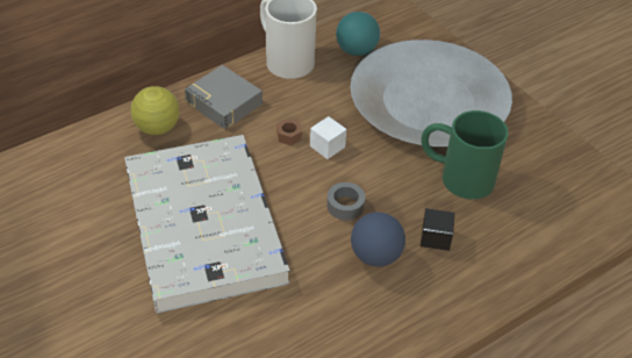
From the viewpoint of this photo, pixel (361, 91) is 1.3 m away.
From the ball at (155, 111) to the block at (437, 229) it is 0.4 m.
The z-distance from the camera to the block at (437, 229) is 1.1 m.
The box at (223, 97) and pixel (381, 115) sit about 0.2 m from each other.
